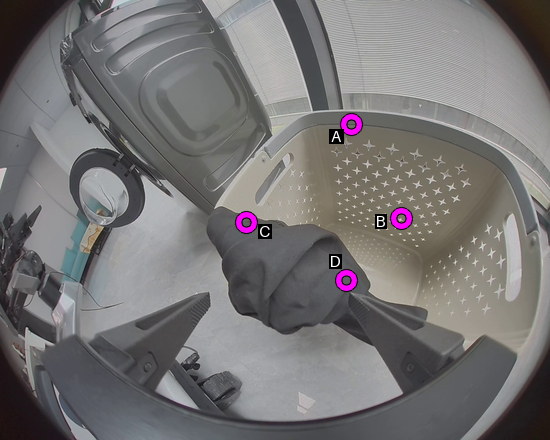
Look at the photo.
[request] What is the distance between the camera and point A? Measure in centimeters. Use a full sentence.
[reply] The camera is separated from point A by 20.3 cm.
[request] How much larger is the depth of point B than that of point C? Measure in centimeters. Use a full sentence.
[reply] Along the depth axis, point B lies beyond point C by 14.5 cm.
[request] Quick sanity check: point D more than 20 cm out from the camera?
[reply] No.
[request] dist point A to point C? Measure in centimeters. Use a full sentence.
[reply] The straight-line distance between point A and point C is 22.9 cm.
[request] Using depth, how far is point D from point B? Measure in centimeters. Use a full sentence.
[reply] Going straight from point D to point B covers 30.8 cm.
